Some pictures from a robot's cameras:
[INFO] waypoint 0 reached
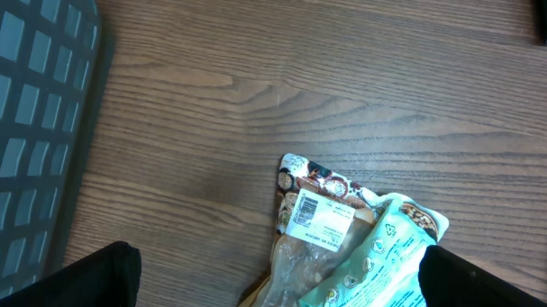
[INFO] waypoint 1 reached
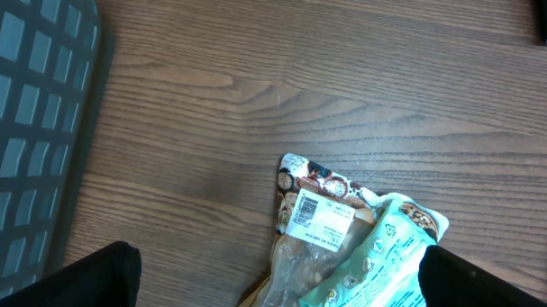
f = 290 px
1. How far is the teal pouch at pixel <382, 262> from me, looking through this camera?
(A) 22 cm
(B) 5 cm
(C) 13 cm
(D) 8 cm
A
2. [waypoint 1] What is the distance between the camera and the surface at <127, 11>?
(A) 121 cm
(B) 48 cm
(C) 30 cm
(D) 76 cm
C
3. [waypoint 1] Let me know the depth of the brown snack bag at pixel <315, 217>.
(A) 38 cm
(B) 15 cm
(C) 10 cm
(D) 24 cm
D
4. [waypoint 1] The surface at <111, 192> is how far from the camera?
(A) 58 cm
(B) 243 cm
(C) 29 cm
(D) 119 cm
C
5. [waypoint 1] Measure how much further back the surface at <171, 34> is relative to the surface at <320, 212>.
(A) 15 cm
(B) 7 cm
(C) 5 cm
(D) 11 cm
C
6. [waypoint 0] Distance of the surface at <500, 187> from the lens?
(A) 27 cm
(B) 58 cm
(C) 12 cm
A
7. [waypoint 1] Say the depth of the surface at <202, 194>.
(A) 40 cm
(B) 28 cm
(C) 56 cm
B
